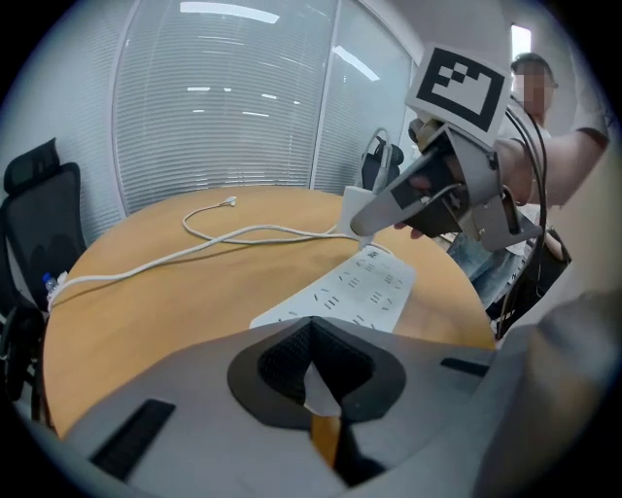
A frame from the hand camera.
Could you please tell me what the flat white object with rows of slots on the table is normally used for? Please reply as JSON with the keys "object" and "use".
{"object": "power strip", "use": "supplying electricity to several plugged-in devices at once"}
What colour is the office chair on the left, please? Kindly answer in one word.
Black
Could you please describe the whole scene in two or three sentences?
A round wooden-looking table stands in a room with glass partitions and blinds, and a white power strip and a white cable lie on it. On the right, a person wearing a gripper device with a black-and-white square marker is holding it near a white plug or adapter at the end of the power strip. A dark office chair is on the left, and part of another grey gripper fills the bottom of the view.
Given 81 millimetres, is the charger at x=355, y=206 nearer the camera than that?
Nope.
